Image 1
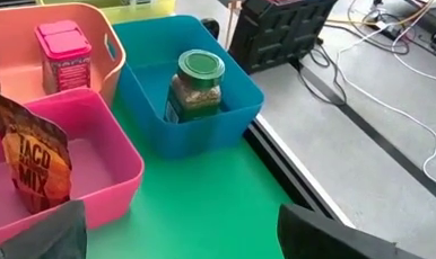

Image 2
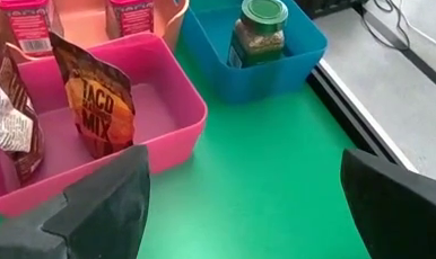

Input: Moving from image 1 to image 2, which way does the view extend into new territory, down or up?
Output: down
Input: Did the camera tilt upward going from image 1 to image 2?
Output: no
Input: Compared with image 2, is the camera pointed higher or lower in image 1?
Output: higher
